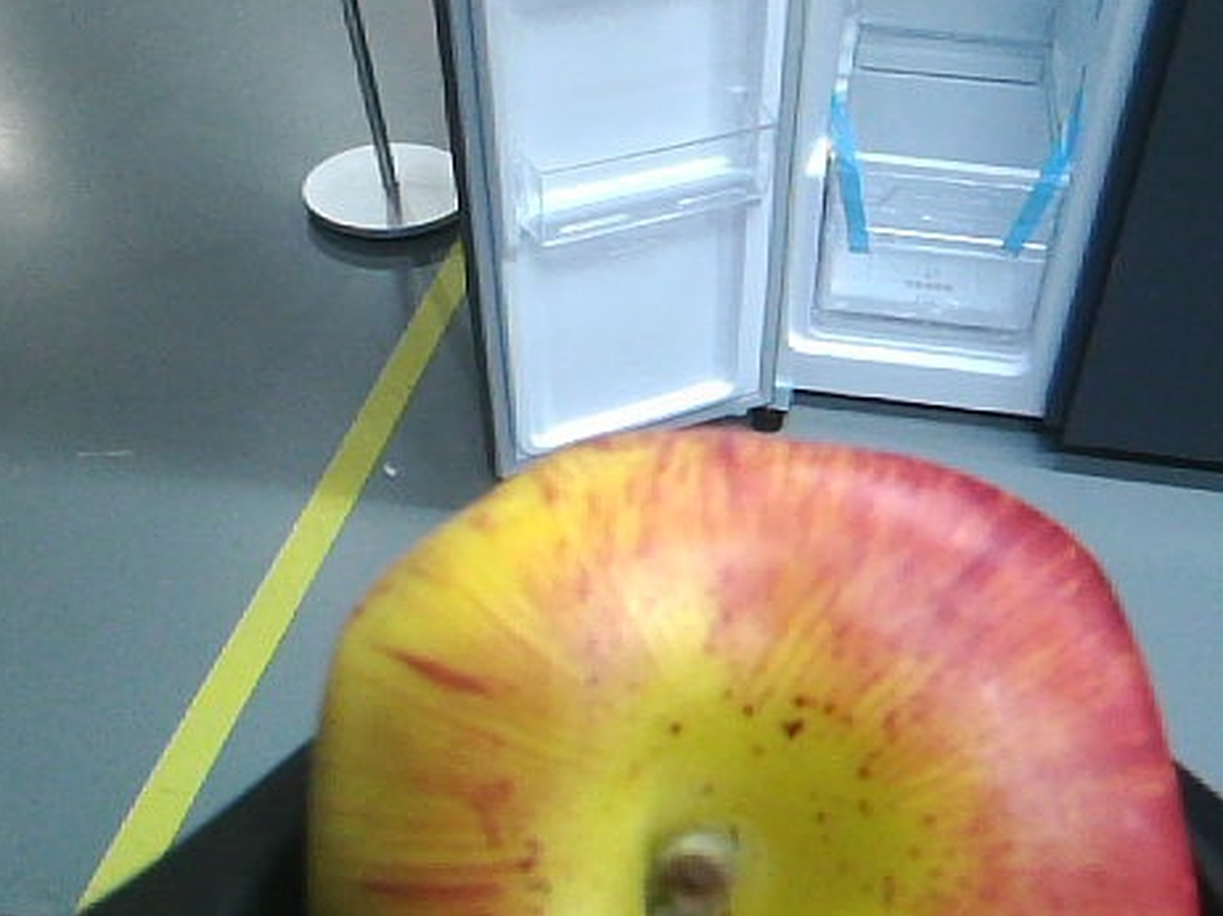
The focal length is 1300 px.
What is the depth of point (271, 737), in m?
1.362
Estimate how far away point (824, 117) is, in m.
1.564
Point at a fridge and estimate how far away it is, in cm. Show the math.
Position in the image: (784, 152)
Opposite edges: (461, 187), (1102, 187)
Apparent size = 1102 - 461 = 641 px
Actual size ≈ 74.5 cm
Depth = focal length × actual size / apparent size = 1300 × 74.5 / 641 = 151.1 cm
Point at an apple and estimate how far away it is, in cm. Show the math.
Position in the image: (750, 829)
Opposite edges: (313, 800), (1179, 800)
Apparent size = 1179 - 313 = 866 px
Actual size ≈ 6.1 cm
Depth = focal length × actual size / apparent size = 1300 × 6.1 / 866 = 9.2 cm
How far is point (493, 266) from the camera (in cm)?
137.7
